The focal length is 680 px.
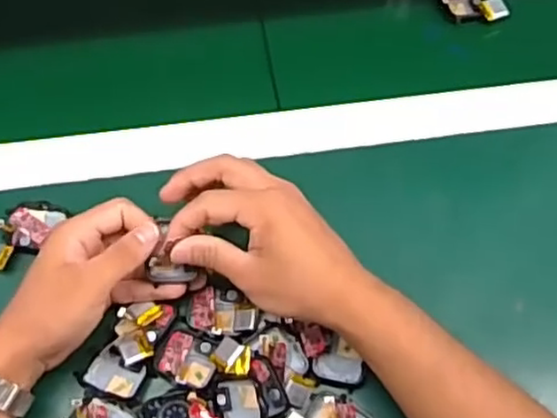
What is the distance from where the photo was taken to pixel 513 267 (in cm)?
50.5

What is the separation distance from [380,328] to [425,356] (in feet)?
0.10

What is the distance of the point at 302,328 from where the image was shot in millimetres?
468

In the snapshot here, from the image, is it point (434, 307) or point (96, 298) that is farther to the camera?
point (434, 307)

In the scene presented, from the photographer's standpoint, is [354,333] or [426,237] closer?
[354,333]

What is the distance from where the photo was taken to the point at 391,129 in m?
0.56

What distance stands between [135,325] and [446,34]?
14.44 inches

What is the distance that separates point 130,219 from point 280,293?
11.2cm

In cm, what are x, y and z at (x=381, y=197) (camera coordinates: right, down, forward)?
(7.9, -0.9, 53.8)

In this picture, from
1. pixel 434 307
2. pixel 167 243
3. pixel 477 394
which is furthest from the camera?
pixel 434 307

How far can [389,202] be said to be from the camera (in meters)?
0.54

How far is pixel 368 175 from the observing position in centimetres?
54.2

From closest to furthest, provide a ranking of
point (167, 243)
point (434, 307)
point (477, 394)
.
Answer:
1. point (477, 394)
2. point (167, 243)
3. point (434, 307)

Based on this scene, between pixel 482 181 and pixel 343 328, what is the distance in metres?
0.21

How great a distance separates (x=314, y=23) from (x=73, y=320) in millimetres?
342

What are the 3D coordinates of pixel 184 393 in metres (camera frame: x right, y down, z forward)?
(-0.063, 0.124, 0.447)

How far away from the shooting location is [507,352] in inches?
19.29

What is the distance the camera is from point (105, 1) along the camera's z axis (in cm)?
123.6

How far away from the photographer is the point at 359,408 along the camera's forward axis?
45.3 cm

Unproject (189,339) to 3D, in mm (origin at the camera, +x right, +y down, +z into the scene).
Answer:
(-61, 90, 465)

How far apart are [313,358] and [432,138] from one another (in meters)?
0.21

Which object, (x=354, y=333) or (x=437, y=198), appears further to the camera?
(x=437, y=198)

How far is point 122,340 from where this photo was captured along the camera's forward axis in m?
0.45
